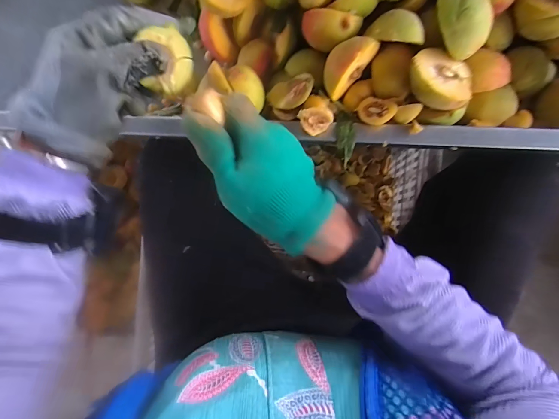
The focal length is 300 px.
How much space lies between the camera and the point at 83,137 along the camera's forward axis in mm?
233

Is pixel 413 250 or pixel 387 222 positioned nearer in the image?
pixel 413 250

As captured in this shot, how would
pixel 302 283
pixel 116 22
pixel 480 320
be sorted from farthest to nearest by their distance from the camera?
pixel 302 283, pixel 116 22, pixel 480 320

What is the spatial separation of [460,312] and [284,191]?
15.9 centimetres

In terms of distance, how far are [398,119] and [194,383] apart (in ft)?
0.99

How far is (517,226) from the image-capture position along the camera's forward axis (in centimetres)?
34.1

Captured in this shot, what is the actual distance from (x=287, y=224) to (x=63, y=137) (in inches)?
7.11

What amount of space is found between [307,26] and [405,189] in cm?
37.8

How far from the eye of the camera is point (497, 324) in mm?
236

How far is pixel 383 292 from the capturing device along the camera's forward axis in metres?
0.22

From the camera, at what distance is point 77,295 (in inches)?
10.45

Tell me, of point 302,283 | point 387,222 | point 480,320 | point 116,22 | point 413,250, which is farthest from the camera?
point 387,222

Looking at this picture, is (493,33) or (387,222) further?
(387,222)

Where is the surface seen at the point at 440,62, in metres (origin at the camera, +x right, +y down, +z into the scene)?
(0.157, -0.143, 0.294)

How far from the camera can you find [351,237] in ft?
0.71

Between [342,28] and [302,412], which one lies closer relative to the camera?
[302,412]

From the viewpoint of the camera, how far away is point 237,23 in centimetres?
33.9

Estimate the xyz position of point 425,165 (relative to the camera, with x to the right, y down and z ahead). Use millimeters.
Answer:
(241, -73, 498)

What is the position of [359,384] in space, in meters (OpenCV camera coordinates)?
(0.057, 0.125, 0.217)

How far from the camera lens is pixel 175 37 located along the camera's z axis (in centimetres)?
27.1

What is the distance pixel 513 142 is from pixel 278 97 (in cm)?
24.2

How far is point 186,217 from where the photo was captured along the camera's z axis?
0.38 meters

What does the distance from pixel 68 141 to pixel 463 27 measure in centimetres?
34.9
